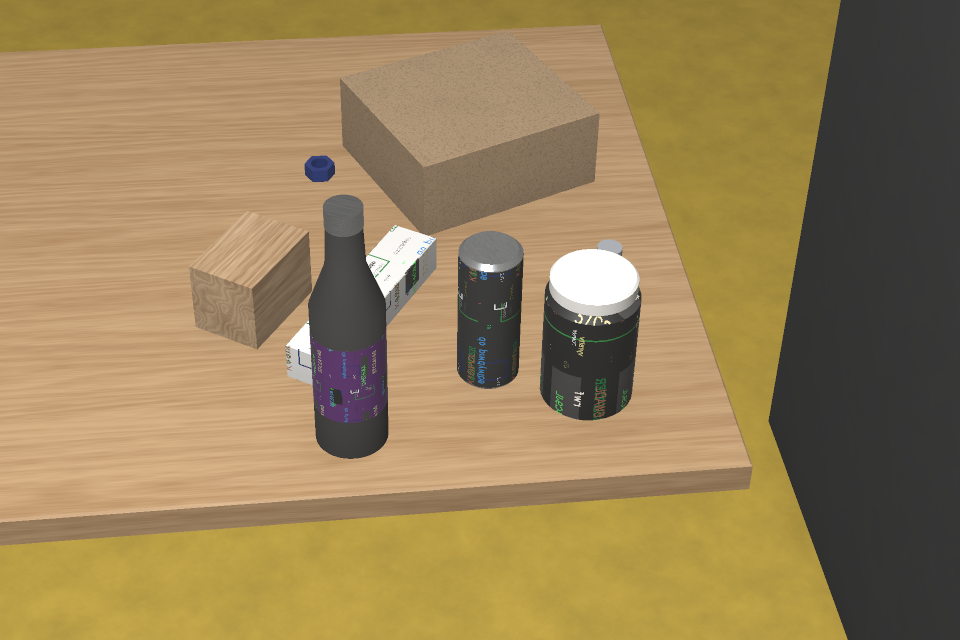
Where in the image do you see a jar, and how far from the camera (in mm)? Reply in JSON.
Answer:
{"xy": [590, 334], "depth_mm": 1375}

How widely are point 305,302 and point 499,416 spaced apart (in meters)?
0.23

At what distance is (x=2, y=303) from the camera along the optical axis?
1.55 metres

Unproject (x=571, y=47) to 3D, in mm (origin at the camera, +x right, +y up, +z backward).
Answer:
(101, 299, -1901)

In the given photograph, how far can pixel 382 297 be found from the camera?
1333 millimetres

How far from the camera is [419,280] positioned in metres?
1.57

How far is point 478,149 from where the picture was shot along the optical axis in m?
1.60

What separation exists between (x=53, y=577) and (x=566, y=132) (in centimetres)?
93.7

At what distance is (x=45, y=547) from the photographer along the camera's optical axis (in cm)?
218.9

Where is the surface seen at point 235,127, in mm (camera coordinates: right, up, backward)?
(-250, 197, -1768)

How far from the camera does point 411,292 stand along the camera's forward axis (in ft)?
5.11

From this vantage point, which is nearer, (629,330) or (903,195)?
(629,330)

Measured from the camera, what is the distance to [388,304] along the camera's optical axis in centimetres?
151.8

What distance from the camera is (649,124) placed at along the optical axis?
2957 millimetres

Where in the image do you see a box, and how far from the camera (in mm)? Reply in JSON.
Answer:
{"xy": [468, 131], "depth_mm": 1625}

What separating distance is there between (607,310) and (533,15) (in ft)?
6.40

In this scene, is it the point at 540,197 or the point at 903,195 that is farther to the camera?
the point at 903,195

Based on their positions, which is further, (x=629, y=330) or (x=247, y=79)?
(x=247, y=79)

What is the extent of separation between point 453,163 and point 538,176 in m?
0.10
